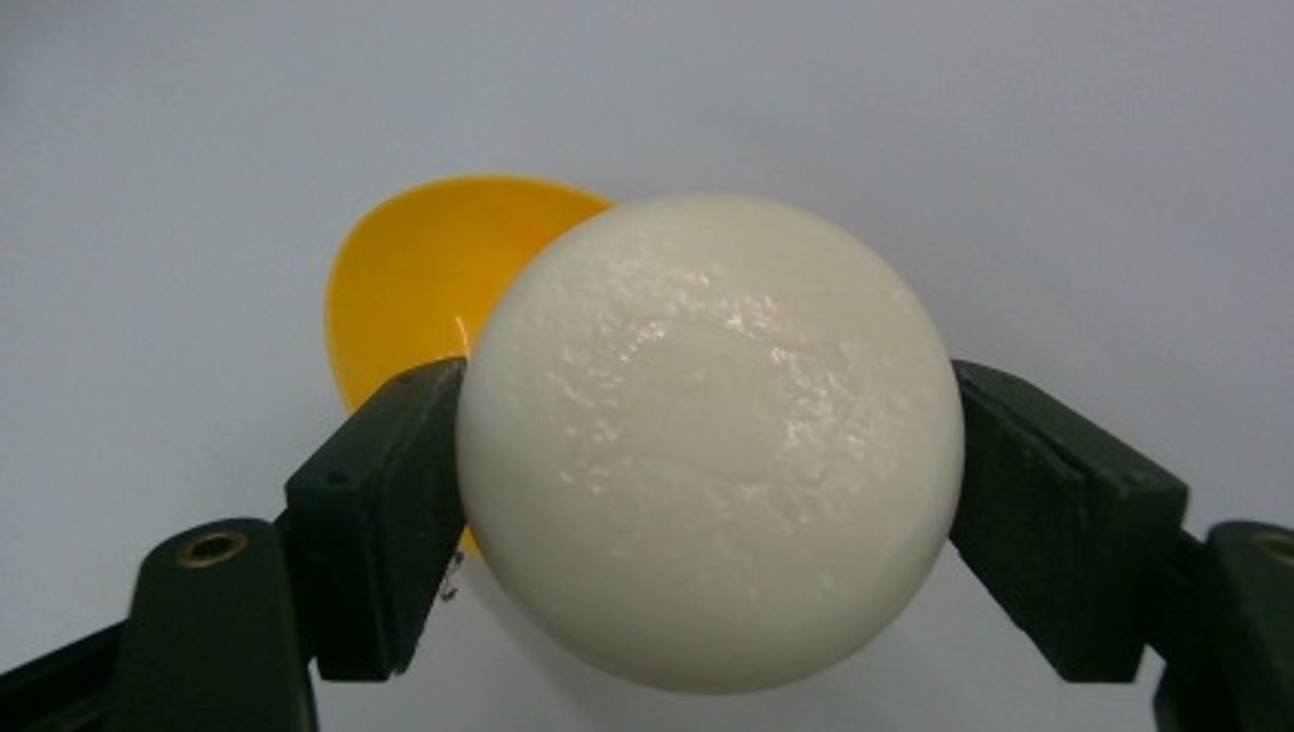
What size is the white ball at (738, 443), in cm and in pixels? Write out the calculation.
Actual size ≈ 6.2 cm
Edge pixels: (459, 443), (959, 443)
Size in the image = 959 - 459 = 500 px
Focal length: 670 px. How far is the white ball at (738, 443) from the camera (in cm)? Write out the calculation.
Depth = focal length * actual size / size in the image = 670 * 6.2 / 500 = 8.3 cm
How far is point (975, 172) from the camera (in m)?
0.198
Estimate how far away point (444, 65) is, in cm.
24.0
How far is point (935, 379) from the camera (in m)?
0.081
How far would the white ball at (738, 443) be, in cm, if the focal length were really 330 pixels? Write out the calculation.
Depth = focal length * actual size / size in the image = 330 * 6.2 / 500 = 4.1 cm
